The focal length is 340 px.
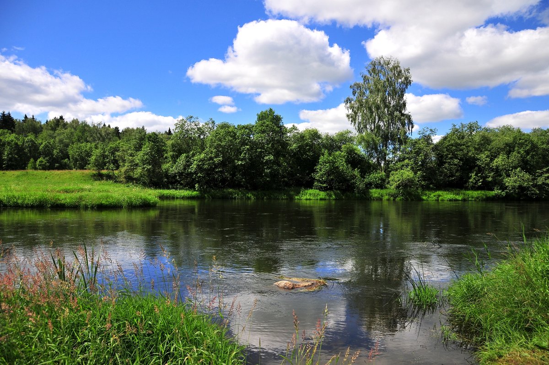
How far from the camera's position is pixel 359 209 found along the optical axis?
37094 millimetres

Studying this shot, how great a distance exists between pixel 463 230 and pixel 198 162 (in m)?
41.5

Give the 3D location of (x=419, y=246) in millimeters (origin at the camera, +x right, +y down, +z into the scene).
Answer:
(7025, 3098, 16250)

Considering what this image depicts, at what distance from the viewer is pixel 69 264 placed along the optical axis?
5.85 m

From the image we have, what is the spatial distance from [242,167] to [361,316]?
50184 millimetres

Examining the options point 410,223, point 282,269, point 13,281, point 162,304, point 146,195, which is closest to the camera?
point 13,281

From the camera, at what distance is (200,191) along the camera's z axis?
5269 cm

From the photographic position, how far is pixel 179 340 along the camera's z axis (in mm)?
4488

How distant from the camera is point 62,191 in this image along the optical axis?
3909 centimetres

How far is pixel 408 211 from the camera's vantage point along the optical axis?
34031mm

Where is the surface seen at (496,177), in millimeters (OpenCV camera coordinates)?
(37026, -841, 56125)

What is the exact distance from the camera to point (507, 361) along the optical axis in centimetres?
521

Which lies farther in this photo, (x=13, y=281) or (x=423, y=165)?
(x=423, y=165)

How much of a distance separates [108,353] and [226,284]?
19.3 feet

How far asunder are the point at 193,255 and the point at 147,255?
5.94 feet

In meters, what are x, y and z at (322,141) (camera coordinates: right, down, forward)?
(9.53, -8.04, 66.38)

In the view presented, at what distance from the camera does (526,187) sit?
5278cm

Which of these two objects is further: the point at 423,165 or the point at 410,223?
the point at 423,165

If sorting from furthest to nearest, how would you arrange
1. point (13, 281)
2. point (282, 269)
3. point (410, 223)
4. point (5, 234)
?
point (410, 223) → point (5, 234) → point (282, 269) → point (13, 281)

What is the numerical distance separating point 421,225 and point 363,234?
6.46 m

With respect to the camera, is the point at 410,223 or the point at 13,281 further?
the point at 410,223

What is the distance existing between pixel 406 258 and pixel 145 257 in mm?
10397

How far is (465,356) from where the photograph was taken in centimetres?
607
